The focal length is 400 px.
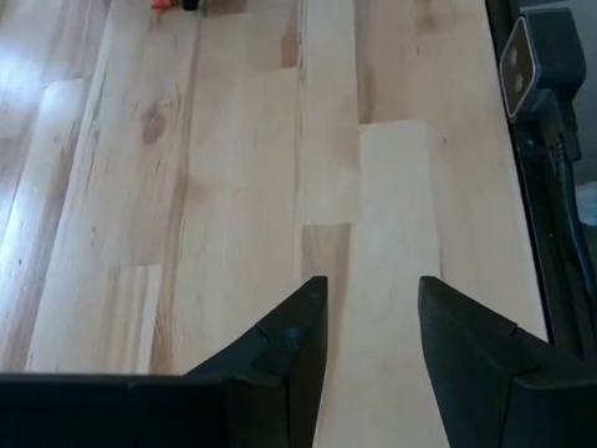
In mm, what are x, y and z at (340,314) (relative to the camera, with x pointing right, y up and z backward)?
(24, -52, -232)

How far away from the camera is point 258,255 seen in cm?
25.8

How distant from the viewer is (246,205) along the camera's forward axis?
0.894 ft

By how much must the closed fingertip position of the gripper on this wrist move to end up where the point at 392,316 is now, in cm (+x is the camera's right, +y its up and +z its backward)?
(3.1, -3.2, -11.5)

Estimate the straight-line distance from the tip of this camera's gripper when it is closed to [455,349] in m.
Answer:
0.033

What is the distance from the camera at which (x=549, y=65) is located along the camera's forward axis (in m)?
0.190

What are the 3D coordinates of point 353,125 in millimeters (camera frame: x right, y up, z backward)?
(38, 67, -272)

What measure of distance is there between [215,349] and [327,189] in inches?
4.68

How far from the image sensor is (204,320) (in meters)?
0.253

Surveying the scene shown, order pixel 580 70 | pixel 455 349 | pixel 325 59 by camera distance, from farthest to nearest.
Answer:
pixel 325 59 > pixel 580 70 > pixel 455 349

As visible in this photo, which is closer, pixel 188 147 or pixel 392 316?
pixel 392 316

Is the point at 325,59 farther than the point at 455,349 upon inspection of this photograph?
Yes

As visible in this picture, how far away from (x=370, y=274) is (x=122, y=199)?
0.186 metres

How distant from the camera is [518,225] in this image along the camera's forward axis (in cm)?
22.0

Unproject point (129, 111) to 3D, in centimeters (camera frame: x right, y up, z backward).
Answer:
(-13.1, 8.8, -33.0)

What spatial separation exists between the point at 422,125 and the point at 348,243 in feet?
0.305

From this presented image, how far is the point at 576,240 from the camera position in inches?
7.94

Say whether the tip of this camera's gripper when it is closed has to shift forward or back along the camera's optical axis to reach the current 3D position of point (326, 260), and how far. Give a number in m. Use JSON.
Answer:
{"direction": "forward", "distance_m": 0.137}

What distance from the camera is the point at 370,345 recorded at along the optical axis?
0.221 metres

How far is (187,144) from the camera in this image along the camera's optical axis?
0.996 feet

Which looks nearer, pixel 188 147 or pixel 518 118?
pixel 518 118

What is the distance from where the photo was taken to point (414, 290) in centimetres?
22.4

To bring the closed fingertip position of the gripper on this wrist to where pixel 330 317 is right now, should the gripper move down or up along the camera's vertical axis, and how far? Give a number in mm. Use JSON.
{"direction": "down", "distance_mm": 34}

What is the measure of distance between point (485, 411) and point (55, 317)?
291 mm

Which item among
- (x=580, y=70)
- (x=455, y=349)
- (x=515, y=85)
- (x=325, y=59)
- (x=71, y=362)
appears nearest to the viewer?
(x=455, y=349)

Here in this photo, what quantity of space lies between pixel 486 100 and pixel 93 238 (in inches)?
11.18

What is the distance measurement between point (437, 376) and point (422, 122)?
207 mm
